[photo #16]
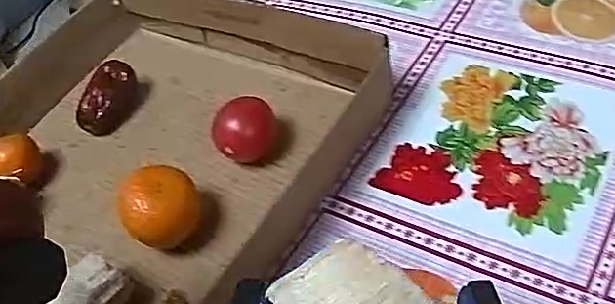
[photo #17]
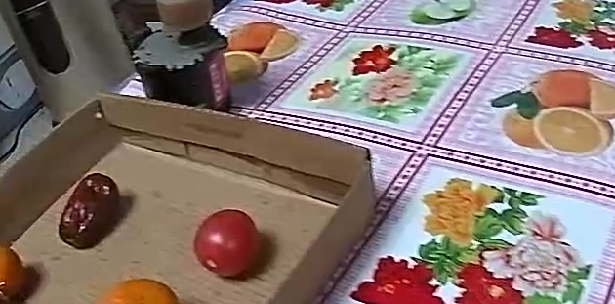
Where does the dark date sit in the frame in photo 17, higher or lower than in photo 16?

lower

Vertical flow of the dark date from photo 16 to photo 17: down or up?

down

